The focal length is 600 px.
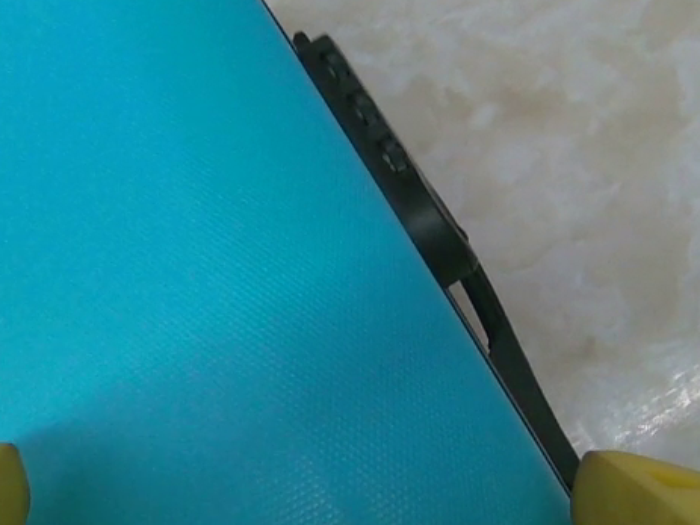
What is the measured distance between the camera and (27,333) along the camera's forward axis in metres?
0.11

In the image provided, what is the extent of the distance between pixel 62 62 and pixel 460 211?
0.23 meters

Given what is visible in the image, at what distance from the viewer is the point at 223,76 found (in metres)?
0.12

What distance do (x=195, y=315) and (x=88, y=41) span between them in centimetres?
6.5

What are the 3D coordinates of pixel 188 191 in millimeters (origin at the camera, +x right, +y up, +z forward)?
(-30, 13, 110)

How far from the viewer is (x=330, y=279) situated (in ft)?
0.34

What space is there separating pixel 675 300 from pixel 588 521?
0.22 m

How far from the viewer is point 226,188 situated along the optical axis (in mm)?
109

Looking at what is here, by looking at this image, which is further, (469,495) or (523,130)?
(523,130)

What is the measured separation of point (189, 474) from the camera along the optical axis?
0.323 feet

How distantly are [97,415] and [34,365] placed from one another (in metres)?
0.02

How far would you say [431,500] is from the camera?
0.10 meters

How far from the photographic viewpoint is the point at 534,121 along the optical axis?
12.53 inches

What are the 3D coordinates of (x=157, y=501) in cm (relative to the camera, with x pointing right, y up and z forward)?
(-3.3, -4.1, 9.8)

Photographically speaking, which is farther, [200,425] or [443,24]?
[443,24]

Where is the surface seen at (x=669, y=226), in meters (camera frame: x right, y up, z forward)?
(0.149, 0.017, 0.292)

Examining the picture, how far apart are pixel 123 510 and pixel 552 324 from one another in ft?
0.77

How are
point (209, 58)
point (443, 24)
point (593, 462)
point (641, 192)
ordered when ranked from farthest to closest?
point (443, 24)
point (641, 192)
point (209, 58)
point (593, 462)

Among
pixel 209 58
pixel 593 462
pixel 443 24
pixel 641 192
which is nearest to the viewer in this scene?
pixel 593 462

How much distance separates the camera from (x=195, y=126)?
113 mm

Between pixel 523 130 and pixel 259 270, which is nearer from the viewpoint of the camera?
pixel 259 270

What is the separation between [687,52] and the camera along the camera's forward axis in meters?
0.31

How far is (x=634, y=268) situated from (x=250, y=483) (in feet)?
0.81
